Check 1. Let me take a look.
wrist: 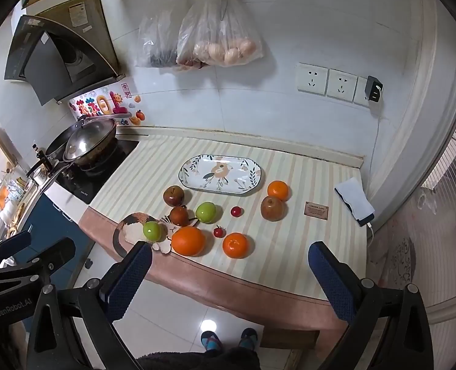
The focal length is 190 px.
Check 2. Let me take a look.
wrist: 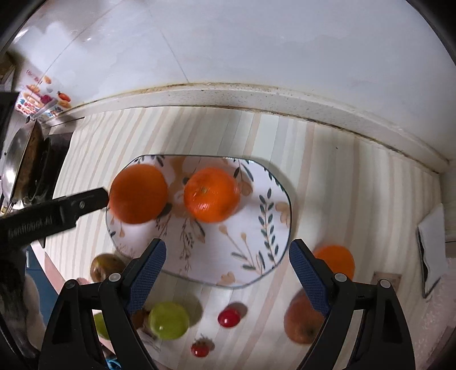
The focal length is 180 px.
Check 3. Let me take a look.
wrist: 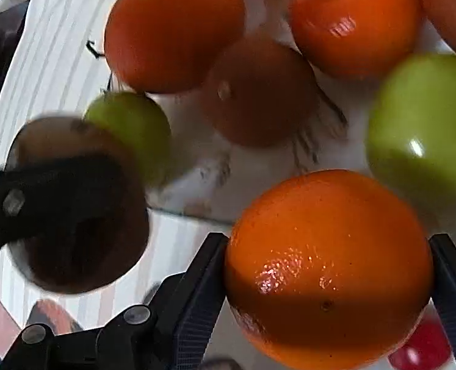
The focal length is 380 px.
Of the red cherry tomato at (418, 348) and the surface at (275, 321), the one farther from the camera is the red cherry tomato at (418, 348).
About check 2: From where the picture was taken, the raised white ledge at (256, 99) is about 24 centimeters away.
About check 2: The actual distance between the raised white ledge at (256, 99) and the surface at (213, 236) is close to 21 centimeters.
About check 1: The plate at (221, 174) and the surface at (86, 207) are 58 centimeters apart.
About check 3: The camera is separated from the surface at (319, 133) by 19 centimeters.
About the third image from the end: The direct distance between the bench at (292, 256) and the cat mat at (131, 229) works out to 49 centimeters.
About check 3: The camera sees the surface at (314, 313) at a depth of 9 centimeters.
